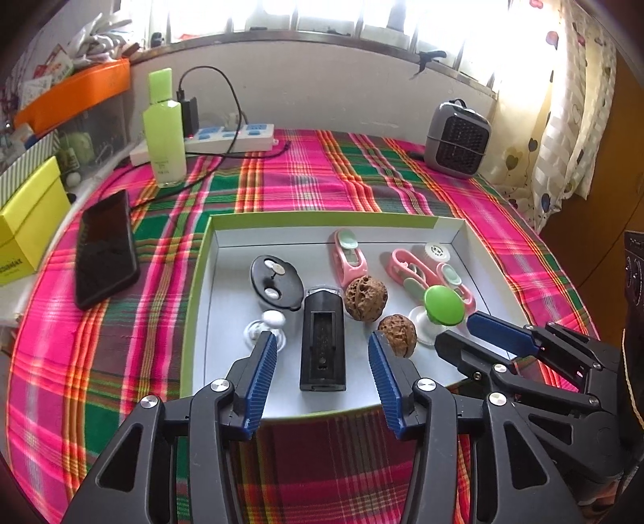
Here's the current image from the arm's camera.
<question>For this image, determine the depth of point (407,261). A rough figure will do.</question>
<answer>202 mm</answer>
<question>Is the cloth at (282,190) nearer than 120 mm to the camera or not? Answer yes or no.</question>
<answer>no</answer>
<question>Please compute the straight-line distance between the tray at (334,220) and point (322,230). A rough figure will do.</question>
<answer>14 mm</answer>
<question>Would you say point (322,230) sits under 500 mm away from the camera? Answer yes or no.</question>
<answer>yes</answer>
